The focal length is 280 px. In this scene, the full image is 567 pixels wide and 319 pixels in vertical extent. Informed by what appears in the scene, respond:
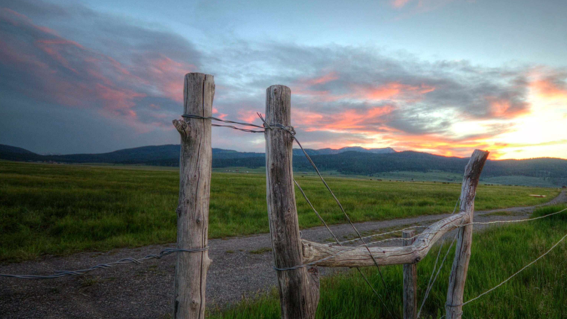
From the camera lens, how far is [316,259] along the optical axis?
2.48 m

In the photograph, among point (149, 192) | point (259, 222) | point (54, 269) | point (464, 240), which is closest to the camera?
point (464, 240)

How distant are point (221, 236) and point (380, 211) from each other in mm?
9681

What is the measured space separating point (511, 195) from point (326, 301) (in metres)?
41.1

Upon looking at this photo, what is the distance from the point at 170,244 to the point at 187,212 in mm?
7029

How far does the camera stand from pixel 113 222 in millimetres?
9596

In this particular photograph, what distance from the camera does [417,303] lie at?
15.1 feet

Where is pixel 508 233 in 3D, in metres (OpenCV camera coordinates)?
(7.00, 2.33, 8.46)

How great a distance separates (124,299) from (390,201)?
1928 centimetres

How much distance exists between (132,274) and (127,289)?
0.81 m

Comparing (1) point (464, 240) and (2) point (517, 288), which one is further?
(2) point (517, 288)

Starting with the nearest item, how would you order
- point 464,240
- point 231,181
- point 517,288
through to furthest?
1. point 464,240
2. point 517,288
3. point 231,181

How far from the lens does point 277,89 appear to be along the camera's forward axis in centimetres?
252

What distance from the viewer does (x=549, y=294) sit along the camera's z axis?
436cm

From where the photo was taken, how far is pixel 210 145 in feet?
7.62

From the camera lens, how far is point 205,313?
3.88 m

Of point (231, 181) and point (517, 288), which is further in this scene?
point (231, 181)

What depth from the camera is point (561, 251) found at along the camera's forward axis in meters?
6.46

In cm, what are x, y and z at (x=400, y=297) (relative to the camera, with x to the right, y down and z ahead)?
(206, 243, 476)

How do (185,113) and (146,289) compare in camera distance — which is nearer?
(185,113)

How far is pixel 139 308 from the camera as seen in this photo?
4518 millimetres

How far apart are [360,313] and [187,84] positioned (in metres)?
4.08

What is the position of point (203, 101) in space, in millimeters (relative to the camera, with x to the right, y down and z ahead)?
(-711, -517, 2504)
